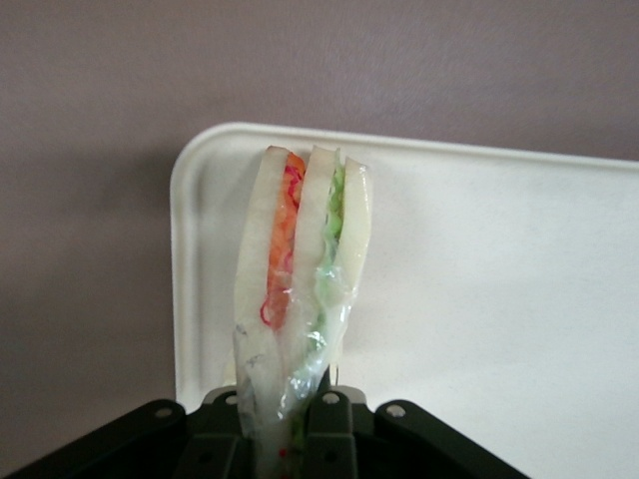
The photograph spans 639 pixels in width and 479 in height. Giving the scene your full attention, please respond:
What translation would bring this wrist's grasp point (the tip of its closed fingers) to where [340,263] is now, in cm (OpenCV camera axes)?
(1.8, -4.6, -3.1)

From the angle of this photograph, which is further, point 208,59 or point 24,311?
point 24,311

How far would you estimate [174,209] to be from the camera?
0.195 metres

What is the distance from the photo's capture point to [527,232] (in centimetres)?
21.3

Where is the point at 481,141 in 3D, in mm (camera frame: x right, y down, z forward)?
(82, -53, 198)

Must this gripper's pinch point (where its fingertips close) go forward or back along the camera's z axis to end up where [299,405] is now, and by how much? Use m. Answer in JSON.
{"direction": "back", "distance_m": 0.052}

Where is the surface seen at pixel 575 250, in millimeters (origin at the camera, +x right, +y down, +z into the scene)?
(143, 4, 218)

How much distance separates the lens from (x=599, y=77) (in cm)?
19.2

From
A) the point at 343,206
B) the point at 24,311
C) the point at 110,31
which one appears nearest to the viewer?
the point at 343,206

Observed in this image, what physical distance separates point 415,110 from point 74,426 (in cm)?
27.3

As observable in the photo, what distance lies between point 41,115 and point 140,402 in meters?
0.169

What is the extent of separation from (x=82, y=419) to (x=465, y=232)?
0.255 metres

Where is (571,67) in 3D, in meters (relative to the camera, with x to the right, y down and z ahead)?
(0.123, -0.088, 0.190)

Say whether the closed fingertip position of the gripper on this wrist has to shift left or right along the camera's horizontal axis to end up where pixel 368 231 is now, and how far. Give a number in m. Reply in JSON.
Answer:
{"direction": "right", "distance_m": 0.029}

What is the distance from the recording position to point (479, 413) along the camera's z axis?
0.246m

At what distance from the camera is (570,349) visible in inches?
9.30

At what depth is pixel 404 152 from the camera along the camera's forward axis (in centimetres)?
19.6

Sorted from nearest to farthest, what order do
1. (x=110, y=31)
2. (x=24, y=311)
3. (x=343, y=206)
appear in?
(x=343, y=206), (x=110, y=31), (x=24, y=311)

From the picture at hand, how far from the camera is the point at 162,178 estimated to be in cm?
19.6

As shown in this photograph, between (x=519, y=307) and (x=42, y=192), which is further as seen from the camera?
(x=519, y=307)

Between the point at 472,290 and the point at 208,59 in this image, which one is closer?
the point at 208,59

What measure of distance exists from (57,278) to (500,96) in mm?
252

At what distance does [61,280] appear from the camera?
210 mm

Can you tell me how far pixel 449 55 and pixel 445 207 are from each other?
0.074m

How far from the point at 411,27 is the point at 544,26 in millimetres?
64

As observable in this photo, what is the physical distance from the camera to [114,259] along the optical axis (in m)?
0.208

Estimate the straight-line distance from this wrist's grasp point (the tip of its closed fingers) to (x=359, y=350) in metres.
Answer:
0.073
